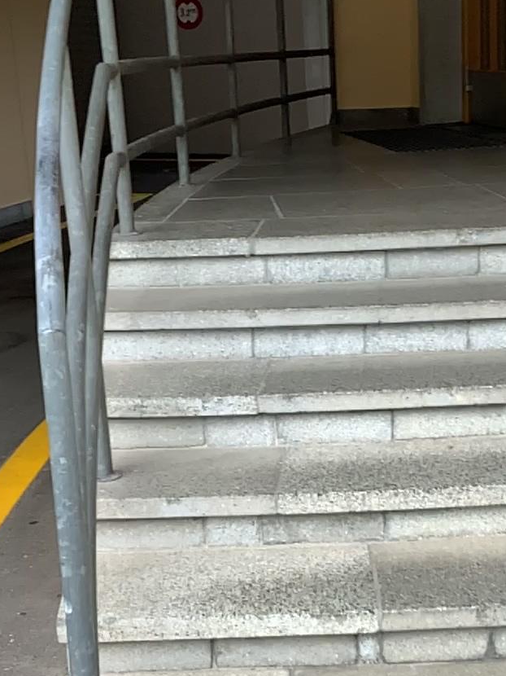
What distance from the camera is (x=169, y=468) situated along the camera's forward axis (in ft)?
10.0

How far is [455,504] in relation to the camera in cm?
290

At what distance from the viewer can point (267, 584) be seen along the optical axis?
2733 millimetres

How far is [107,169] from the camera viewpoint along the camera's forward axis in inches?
140

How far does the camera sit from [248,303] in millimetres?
3531

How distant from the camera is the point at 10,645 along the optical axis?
3.29m

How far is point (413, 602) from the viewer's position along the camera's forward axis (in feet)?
8.72

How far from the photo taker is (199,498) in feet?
9.73

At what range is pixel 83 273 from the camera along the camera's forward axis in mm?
3285
